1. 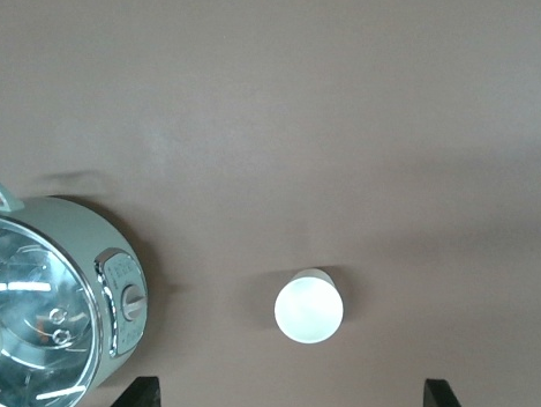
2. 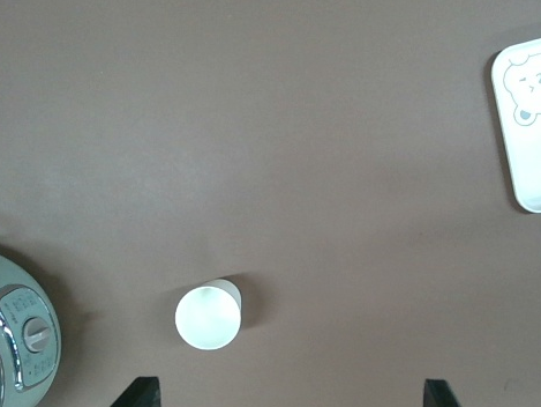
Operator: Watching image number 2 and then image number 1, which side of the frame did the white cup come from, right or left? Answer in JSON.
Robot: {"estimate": "left"}
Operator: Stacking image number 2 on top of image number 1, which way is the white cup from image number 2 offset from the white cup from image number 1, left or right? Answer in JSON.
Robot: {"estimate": "left"}
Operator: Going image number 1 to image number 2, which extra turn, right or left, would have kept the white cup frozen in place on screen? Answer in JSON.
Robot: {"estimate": "left"}
